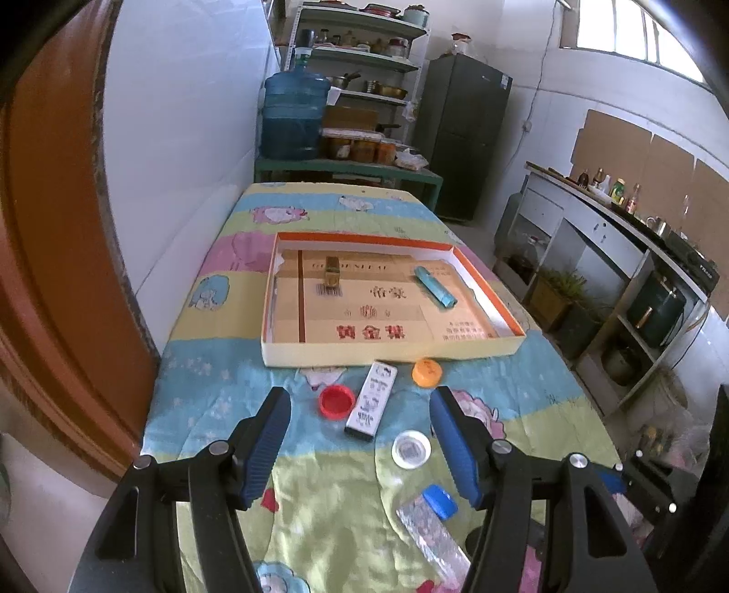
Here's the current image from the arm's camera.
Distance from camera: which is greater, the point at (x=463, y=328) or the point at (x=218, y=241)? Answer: the point at (x=218, y=241)
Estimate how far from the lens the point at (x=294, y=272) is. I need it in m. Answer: 0.365 m
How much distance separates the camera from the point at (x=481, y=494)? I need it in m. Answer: 0.062 m
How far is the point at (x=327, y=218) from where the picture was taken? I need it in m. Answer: 0.537 m
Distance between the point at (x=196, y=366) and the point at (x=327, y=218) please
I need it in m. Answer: 0.402 m
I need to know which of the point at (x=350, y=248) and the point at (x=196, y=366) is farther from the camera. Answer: the point at (x=350, y=248)
